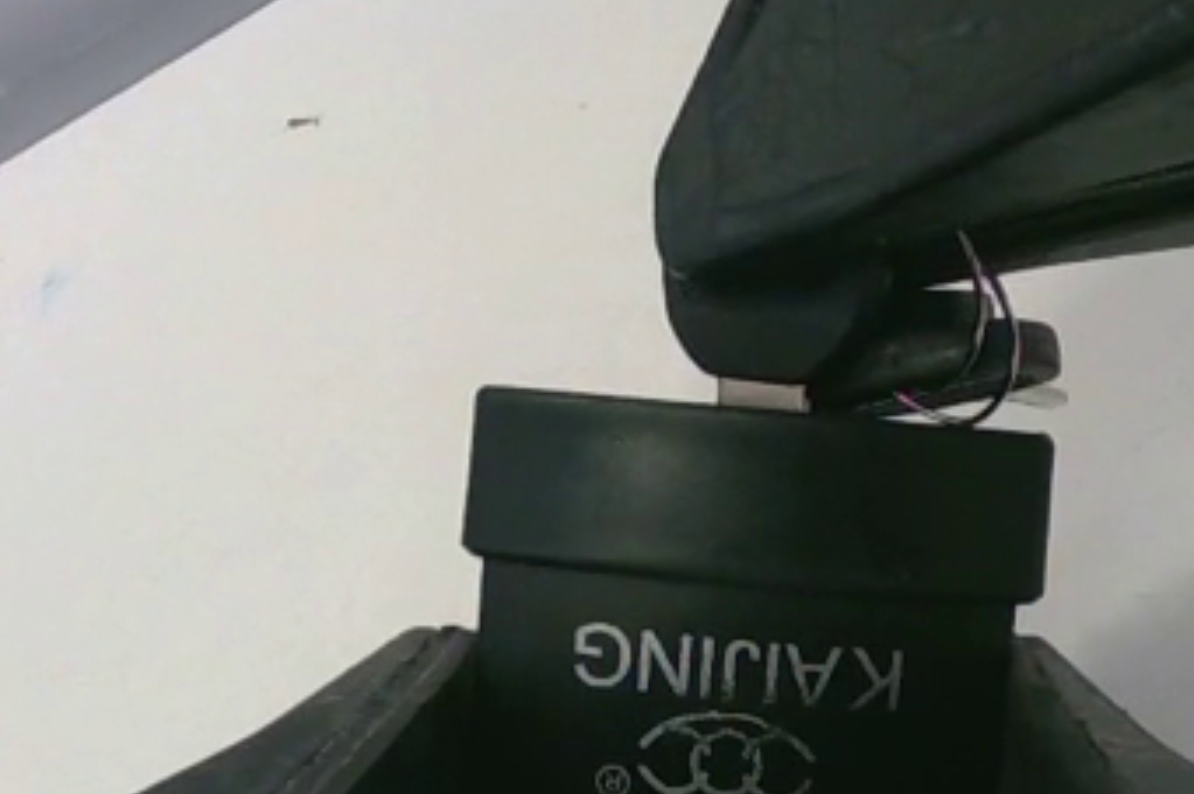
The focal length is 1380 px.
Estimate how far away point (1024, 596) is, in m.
0.132
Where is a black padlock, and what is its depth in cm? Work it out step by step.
Pixel: (744, 645)
Edge pixels: (482, 633), (1005, 675)
Apparent size = sqrt((1005 - 482)**2 + (675 - 633)**2) = 525 px
True size ~ 5.1 cm
Depth = focal length * true size / apparent size = 1380 * 5.1 / 525 = 13.4 cm
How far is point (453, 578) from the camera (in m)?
0.292
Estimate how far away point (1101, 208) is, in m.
0.117
